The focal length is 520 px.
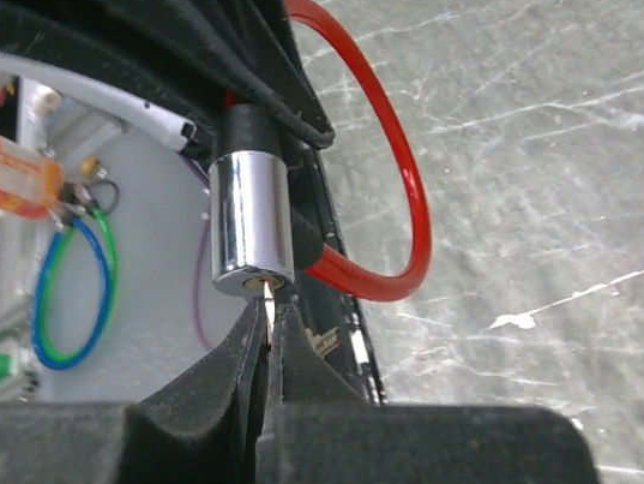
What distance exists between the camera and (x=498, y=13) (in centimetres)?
51.5

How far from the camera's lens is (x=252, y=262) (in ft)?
0.478

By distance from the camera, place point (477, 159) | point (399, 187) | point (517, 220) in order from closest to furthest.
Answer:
point (517, 220), point (477, 159), point (399, 187)

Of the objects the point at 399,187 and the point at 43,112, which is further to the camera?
the point at 43,112

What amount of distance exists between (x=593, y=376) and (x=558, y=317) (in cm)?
4.7

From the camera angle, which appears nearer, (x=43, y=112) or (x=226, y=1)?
(x=226, y=1)

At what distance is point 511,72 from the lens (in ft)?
1.595

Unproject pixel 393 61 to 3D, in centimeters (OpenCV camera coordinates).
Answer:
(7.6, -19.3, 56.6)

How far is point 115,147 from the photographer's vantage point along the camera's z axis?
2.642 ft

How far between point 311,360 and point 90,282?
70.8cm

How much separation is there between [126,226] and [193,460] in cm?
72.8

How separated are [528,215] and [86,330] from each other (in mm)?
572

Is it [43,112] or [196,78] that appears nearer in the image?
[196,78]

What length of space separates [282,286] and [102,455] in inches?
4.90

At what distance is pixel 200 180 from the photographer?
2.181ft

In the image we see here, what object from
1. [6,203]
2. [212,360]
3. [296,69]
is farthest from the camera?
[6,203]

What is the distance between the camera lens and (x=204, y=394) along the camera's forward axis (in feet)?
0.264

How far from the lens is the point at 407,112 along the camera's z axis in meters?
0.534

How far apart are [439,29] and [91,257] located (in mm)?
553

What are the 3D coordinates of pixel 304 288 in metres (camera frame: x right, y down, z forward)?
(-0.019, 0.047, 0.528)

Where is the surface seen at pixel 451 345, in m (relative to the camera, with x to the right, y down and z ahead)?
(0.106, 0.085, 0.434)

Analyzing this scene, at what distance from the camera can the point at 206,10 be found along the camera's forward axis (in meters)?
0.162

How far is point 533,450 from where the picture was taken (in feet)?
0.105
